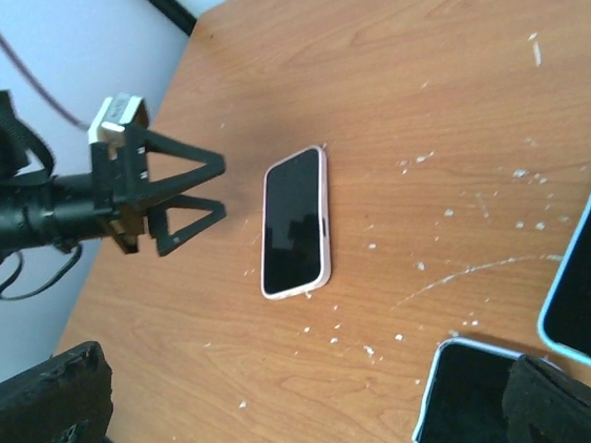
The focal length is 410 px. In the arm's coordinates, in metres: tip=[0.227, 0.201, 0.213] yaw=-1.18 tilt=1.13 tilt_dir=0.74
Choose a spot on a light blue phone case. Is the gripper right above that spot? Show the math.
Light blue phone case: at (567, 351)
Spot straight below the gripper: (518, 424)
Gap right in the picture ≈ 0.037 m
Gap up in the picture ≈ 0.035 m
Picture right, in the arm's axes = (cos(yaw), sin(yaw)) = (cos(-1.18), sin(-1.18)) = (0.381, -0.925)
Picture up, in the arm's axes = (-sin(yaw), cos(yaw)) = (0.925, 0.381)
Move = gap right · picture right + gap up · picture up = 0.037 · (0.381, -0.925) + 0.035 · (0.925, 0.381) = (0.046, -0.021) m
Target = tip + move = (0.227, 0.201) + (0.046, -0.021) = (0.273, 0.180) m
Distance to move = √(0.046² + (-0.021)²) = 0.051 m
Lined up (within 0.02 m)? 0.051 ≥ 0.02, so no
